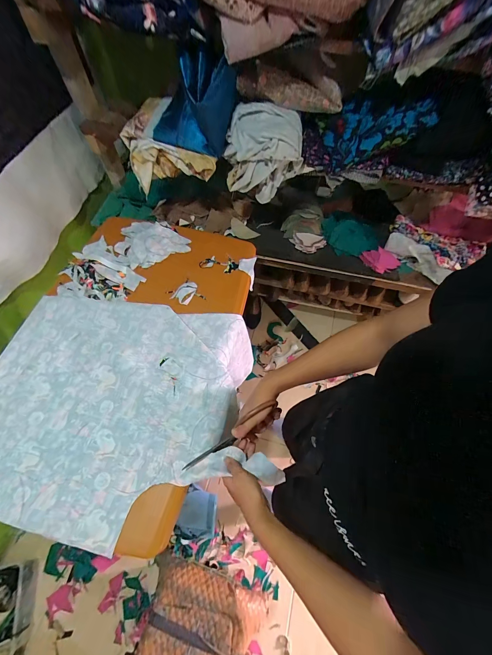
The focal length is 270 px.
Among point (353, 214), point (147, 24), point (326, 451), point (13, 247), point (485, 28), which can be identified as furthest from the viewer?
point (353, 214)

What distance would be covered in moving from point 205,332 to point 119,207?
68.1 cm

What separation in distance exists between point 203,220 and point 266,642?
4.793 ft

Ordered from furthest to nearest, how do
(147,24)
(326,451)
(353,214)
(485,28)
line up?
1. (353,214)
2. (147,24)
3. (485,28)
4. (326,451)

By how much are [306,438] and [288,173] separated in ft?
2.115

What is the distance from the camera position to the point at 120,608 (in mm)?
936

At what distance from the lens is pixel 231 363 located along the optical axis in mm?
634

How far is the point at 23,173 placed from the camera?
0.792 m

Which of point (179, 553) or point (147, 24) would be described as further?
point (179, 553)

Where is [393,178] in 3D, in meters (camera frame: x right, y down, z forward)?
(0.375, -0.382, 0.695)

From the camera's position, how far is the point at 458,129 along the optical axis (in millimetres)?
629

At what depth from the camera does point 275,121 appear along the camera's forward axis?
0.656m

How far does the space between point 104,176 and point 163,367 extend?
0.954m

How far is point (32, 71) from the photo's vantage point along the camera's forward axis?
2.261 ft

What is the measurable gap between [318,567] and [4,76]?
116.3 centimetres

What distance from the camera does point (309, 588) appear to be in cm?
32.7

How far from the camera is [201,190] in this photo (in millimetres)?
1049

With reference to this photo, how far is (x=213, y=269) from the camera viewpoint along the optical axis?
0.747 m

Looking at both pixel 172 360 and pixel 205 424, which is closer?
pixel 205 424

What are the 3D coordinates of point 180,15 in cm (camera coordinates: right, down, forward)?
(-12.8, -61.2, 53.4)

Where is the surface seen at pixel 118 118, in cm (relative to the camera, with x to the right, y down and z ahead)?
(-42.4, -69.5, 90.5)

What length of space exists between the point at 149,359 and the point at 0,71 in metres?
0.768

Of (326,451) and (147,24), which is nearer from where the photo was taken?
(326,451)
